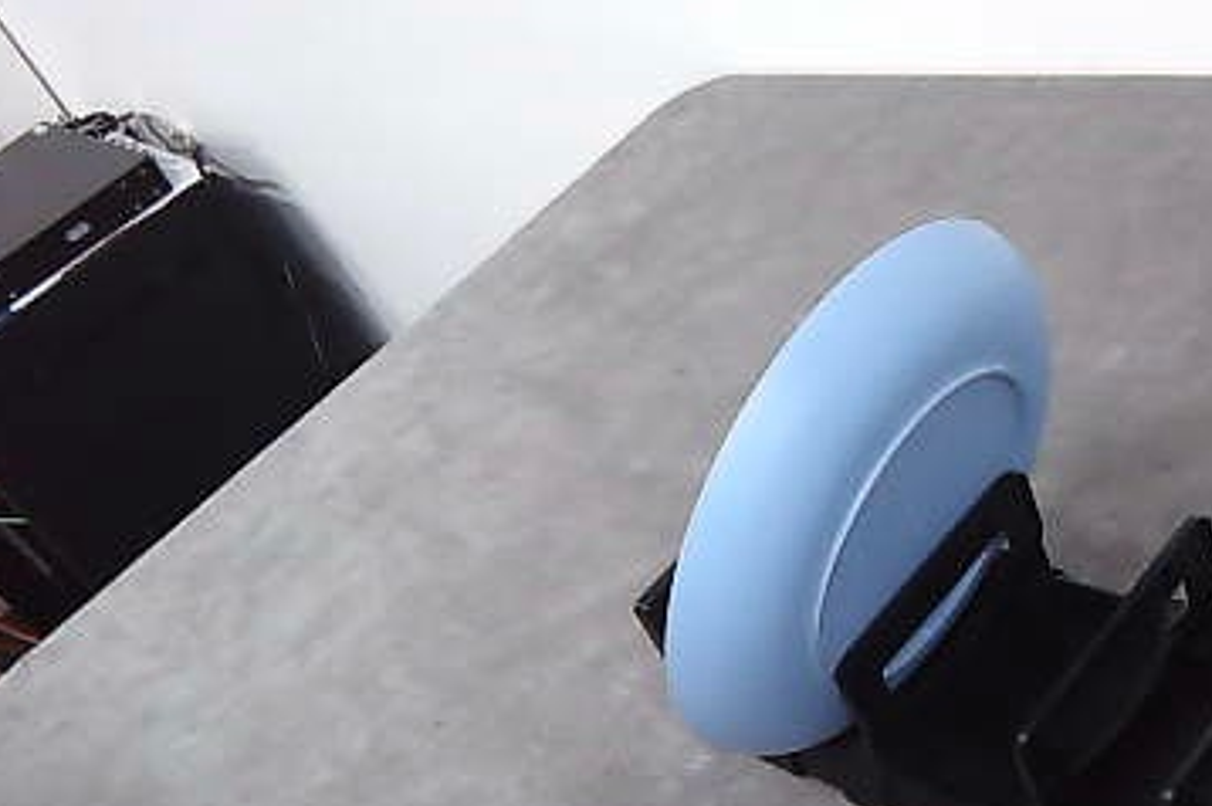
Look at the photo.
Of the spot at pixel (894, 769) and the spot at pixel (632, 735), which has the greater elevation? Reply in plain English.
It's the spot at pixel (894, 769).
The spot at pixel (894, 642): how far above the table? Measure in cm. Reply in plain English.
It's 6.5 centimetres up.
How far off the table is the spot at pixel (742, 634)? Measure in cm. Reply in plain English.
Its height is 12.3 centimetres.
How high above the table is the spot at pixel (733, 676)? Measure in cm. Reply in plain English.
Its height is 10.6 centimetres.
